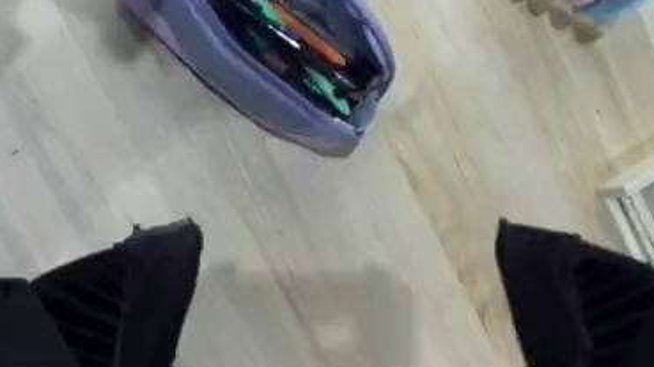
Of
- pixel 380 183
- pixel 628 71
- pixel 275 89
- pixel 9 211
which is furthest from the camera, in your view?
pixel 628 71

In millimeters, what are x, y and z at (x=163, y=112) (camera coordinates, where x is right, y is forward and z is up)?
(-127, 511, 55)

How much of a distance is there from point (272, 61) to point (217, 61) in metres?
0.062

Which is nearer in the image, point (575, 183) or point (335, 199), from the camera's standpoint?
point (335, 199)

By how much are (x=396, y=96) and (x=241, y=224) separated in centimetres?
16.8

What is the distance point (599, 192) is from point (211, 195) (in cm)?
34.2

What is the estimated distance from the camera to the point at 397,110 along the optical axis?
549 mm

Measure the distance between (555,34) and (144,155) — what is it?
37.3 cm

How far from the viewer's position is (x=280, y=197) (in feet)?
1.721

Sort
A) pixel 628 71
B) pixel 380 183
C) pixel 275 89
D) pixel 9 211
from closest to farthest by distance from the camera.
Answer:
pixel 275 89, pixel 9 211, pixel 380 183, pixel 628 71

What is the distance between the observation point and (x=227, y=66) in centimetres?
43.9

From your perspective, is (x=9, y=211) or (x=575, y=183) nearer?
(x=9, y=211)

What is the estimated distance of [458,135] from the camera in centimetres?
55.8

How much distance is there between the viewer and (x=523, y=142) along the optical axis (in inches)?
22.43

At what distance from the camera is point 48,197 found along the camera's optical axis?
491mm

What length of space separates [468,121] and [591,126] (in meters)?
0.119

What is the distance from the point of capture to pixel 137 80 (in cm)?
50.9

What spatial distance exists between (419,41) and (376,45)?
0.123m

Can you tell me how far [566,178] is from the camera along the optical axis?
0.576 metres

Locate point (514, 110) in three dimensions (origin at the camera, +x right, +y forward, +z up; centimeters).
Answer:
(16.6, 57.0, 6.4)

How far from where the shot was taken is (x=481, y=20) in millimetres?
569

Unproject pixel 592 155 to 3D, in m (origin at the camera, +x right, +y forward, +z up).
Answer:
(0.241, 0.582, 0.026)

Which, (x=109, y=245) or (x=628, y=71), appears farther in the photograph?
(x=628, y=71)
